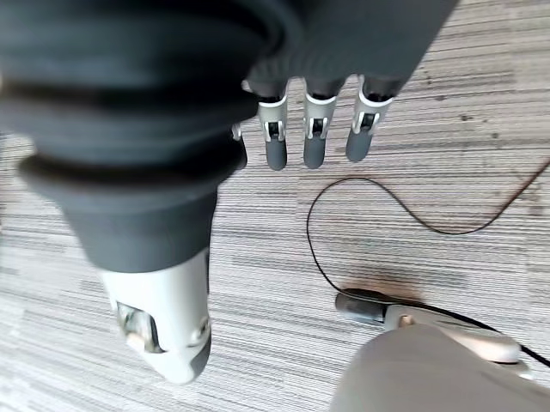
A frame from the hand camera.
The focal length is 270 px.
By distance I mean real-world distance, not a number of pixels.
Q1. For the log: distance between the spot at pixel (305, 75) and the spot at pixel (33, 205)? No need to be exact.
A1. 127 centimeters or so.

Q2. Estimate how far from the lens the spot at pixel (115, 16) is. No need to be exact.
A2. I'd say 4 centimeters.

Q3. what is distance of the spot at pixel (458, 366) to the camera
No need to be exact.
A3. It's about 23 centimeters away.

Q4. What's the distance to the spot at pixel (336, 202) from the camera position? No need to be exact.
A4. Estimated at 63 centimeters.

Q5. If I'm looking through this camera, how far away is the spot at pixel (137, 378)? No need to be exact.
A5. Maybe 75 centimeters.

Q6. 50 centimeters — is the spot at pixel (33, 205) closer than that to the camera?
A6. no

